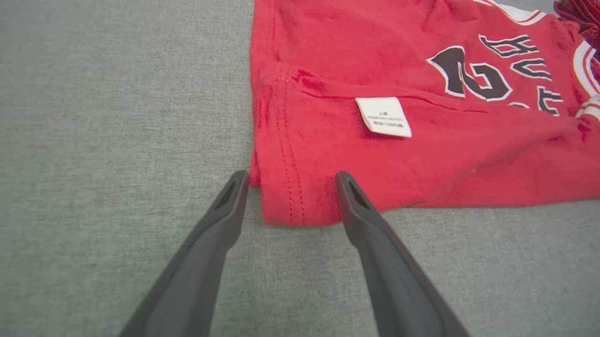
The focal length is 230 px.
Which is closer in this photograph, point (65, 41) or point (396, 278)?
point (396, 278)

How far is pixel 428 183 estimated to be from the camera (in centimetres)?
12.9

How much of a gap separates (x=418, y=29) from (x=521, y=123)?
119 millimetres

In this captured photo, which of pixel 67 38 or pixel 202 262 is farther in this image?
pixel 67 38

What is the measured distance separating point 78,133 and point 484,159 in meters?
0.235

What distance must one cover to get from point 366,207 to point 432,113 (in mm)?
106

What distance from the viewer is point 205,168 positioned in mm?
123

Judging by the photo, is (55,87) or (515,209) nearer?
(55,87)

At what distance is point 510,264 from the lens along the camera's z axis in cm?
13.3

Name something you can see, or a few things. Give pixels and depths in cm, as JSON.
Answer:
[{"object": "white label", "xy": [384, 116], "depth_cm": 13.8}]

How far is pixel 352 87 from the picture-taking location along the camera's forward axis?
0.152 metres

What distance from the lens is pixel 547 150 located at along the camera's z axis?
0.155m

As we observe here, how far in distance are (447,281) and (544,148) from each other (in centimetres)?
12.4

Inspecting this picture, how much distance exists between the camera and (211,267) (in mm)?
66

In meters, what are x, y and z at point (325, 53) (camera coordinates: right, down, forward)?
(0.019, -0.081, 0.172)

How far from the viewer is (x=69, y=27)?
0.156m

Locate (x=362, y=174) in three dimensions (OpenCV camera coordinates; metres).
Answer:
(0.035, 0.008, 0.127)

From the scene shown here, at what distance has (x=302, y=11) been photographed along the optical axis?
0.184m
